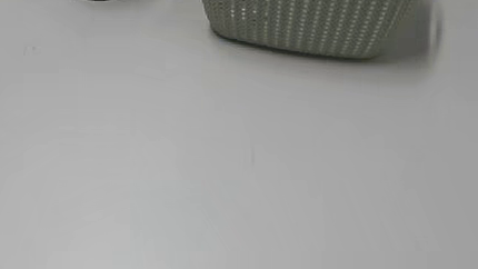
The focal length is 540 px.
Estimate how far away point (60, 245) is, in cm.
39.4
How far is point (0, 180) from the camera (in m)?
0.428
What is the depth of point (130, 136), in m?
0.456
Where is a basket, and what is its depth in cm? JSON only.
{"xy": [312, 9], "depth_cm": 46.7}
